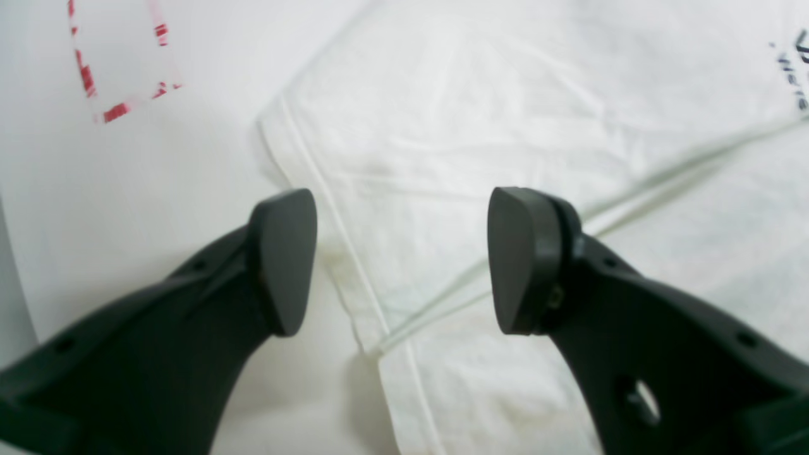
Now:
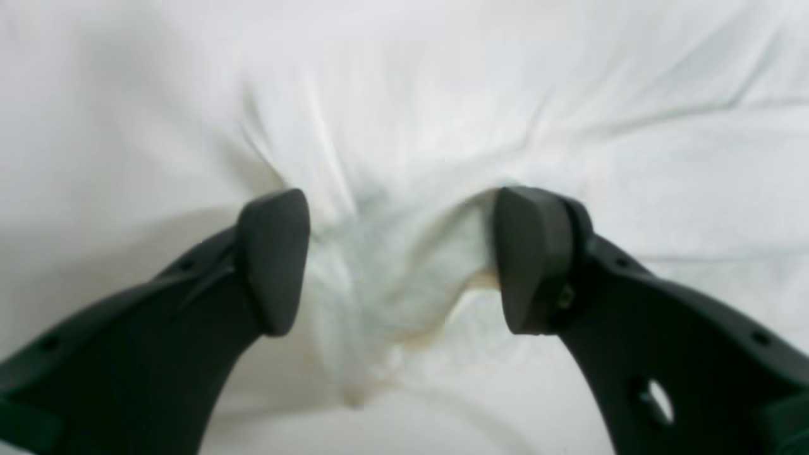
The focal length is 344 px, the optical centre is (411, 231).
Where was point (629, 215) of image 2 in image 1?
[630, 172]
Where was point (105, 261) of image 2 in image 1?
hidden
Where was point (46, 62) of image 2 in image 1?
[210, 117]
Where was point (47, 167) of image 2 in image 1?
[209, 188]
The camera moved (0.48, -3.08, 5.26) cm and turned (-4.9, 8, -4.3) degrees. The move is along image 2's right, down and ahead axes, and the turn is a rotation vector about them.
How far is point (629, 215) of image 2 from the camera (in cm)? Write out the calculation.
Same point in image 1: (630, 172)
Lens distortion: small
Corrected for the turn = (630, 172) rotated by (4.9, -8, 4.3) degrees = (575, 161)
Parallax in x = 575 - 629 = -54 px
Pixels from centre = 575 - 411 = 164 px
Depth = (focal length * move right - pixels from centre * move ahead) / parallax = (344 * 0.48 - 164 * 5.26) / (-54) = (165.12 - 862.64) / (-54) = -697.52 / (-54) = 12.9 cm
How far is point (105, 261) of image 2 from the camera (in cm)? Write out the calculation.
Same point in image 1: hidden, so can't triangulate
Depth by eye: about 16.5 cm
